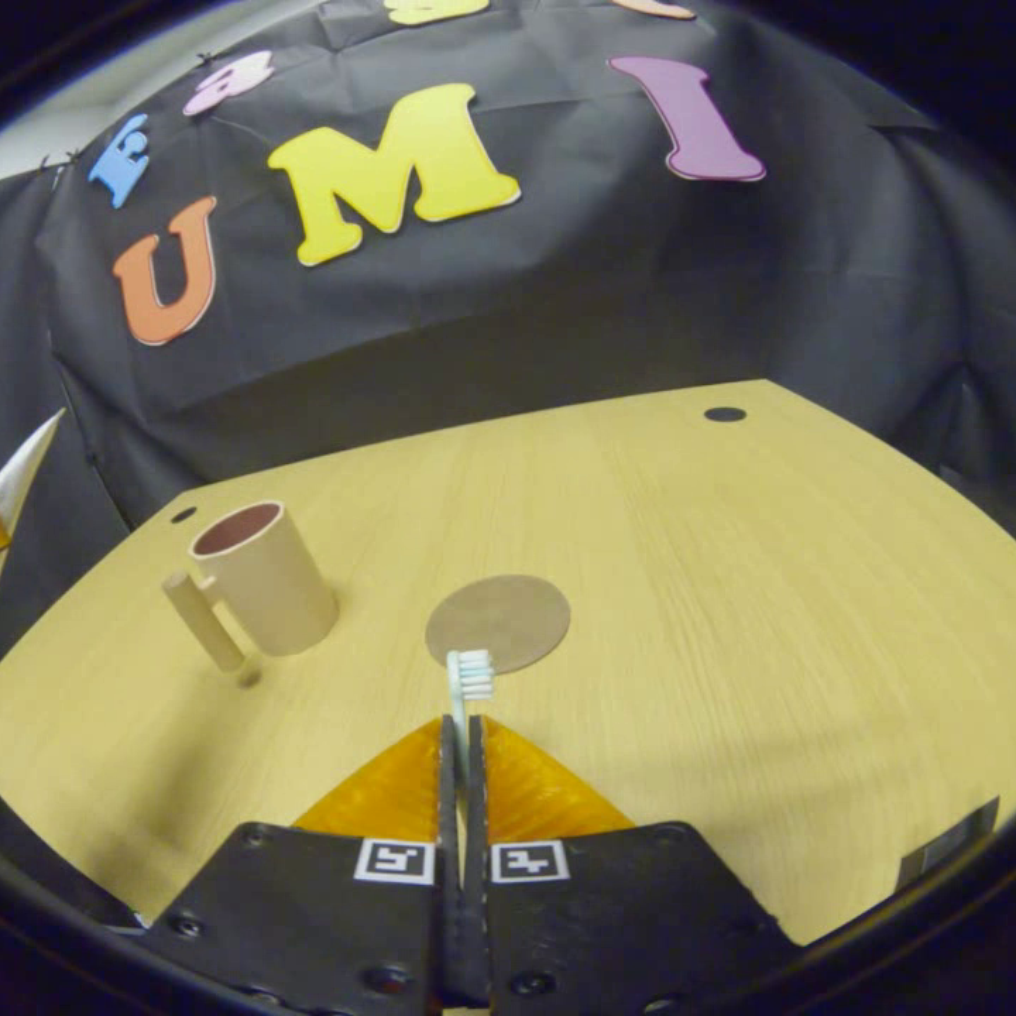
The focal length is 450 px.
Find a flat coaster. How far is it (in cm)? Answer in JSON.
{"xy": [498, 623], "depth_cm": 28.5}
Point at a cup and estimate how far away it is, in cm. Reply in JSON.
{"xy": [264, 576], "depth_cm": 26.7}
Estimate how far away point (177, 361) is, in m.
0.693
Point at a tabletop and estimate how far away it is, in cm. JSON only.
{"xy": [692, 565], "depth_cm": 28.2}
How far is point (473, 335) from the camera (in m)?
0.590
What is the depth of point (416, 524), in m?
0.436
